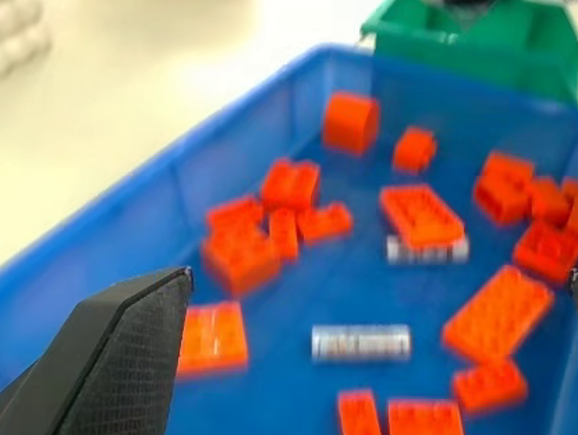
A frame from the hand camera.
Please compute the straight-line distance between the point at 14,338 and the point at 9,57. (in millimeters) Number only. 344
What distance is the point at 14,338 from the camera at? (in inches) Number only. 8.8
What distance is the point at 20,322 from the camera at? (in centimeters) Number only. 22.4
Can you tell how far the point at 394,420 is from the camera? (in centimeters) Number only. 21.6
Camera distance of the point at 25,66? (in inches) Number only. 19.8
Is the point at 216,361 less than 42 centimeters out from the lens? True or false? True.
